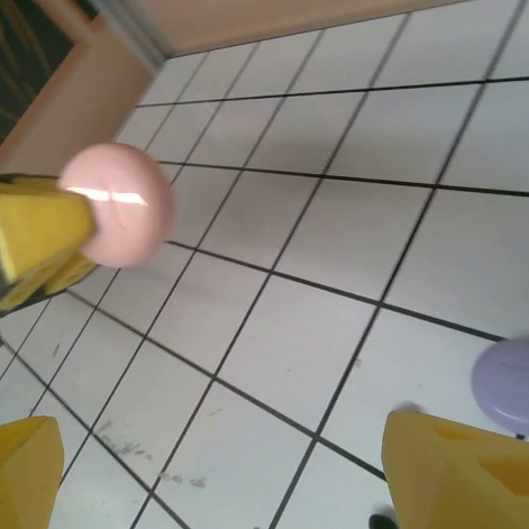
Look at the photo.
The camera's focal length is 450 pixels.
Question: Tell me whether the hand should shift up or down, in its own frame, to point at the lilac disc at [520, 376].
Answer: In the gripper's own frame, pointing straight at the lilac disc at [520, 376] requires the gripper to move down.

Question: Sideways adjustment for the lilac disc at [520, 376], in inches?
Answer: Looks like 6.1 in to the right.

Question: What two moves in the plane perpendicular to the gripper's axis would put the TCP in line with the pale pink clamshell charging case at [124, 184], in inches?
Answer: Shift 1.4 in to the left and 1.1 in up.

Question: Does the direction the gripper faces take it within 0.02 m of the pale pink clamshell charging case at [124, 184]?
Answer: No

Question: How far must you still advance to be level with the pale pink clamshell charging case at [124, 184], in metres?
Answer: About 0.094 m.

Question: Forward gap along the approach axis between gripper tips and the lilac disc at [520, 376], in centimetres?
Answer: Around 10.9 cm to go.

